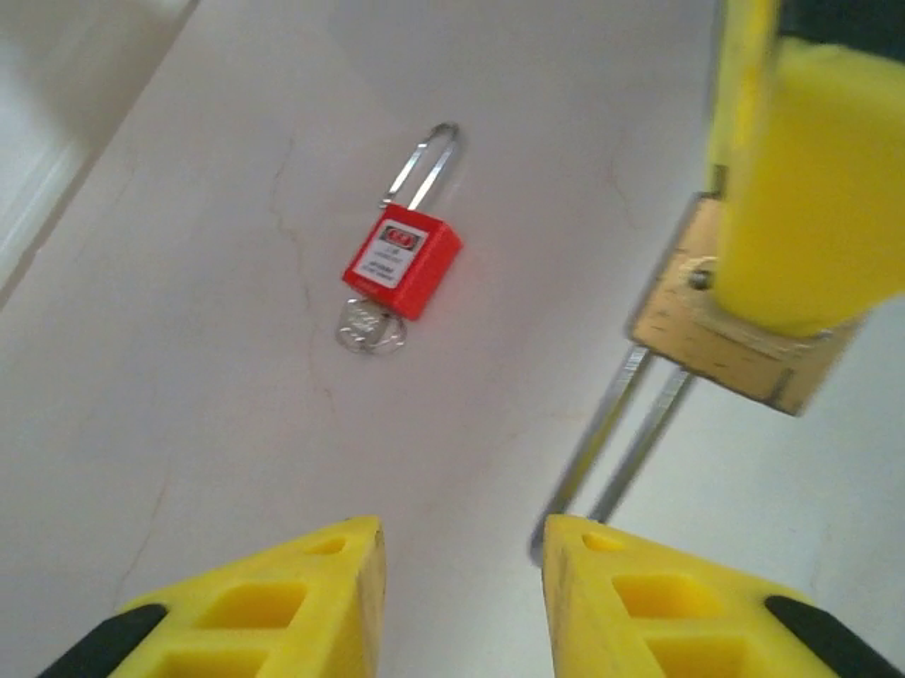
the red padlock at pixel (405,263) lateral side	left
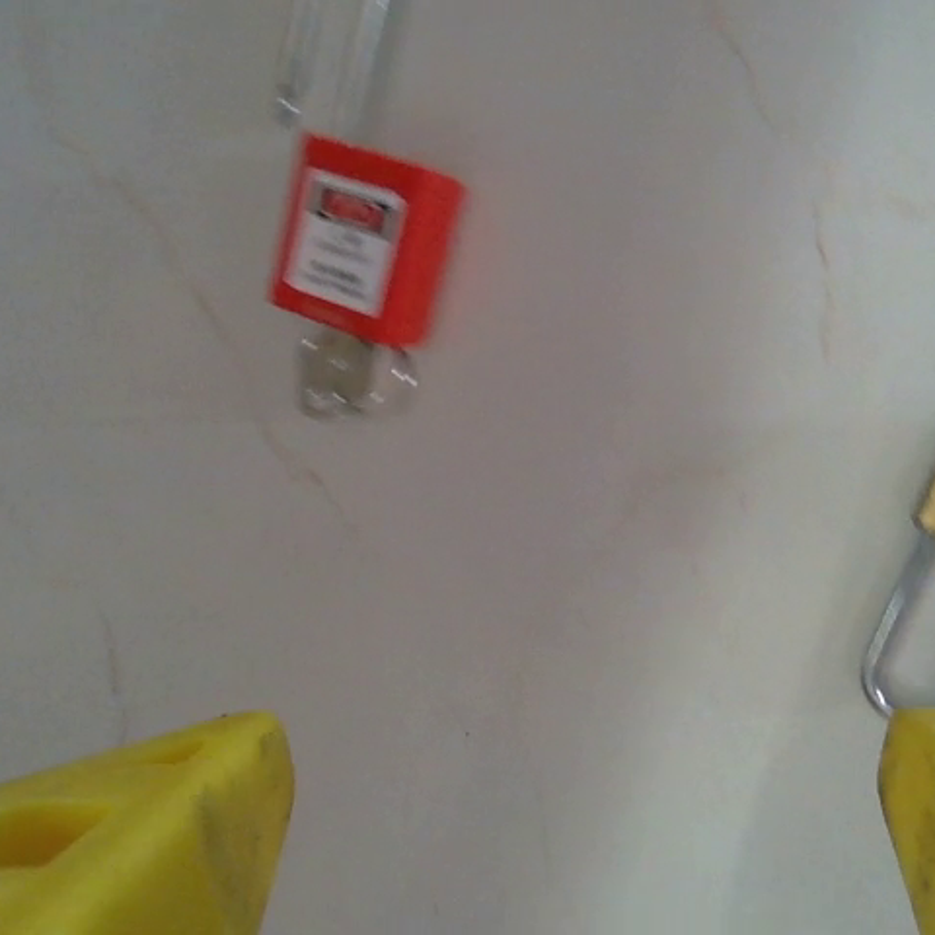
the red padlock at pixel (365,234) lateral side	left
